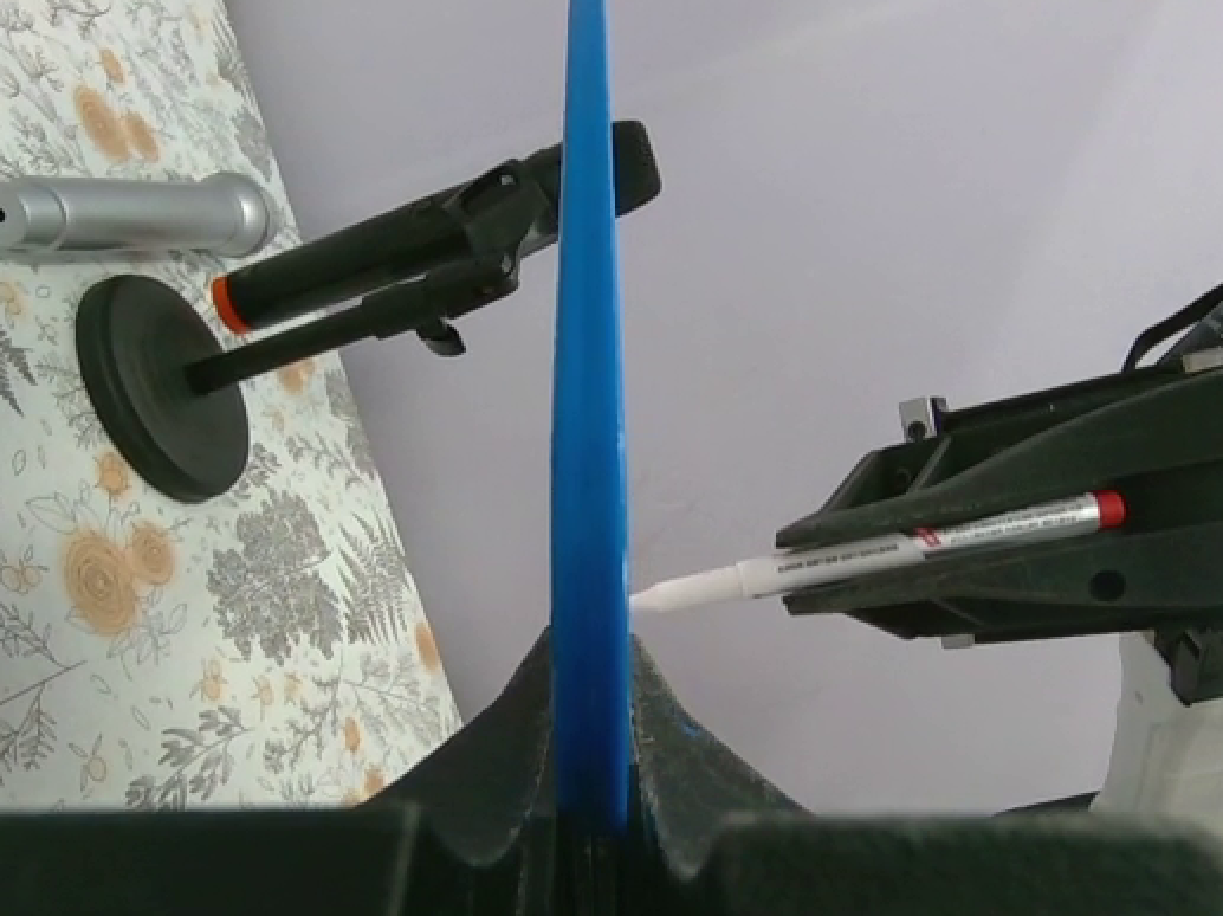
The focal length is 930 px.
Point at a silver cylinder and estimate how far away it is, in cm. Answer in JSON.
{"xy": [27, 214], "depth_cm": 36.6}
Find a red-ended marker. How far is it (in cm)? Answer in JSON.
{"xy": [784, 573], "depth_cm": 23.0}
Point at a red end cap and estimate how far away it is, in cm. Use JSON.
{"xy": [1110, 505], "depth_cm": 23.2}
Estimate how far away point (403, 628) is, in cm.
69.6
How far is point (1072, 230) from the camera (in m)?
0.723
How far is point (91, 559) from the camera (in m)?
0.376
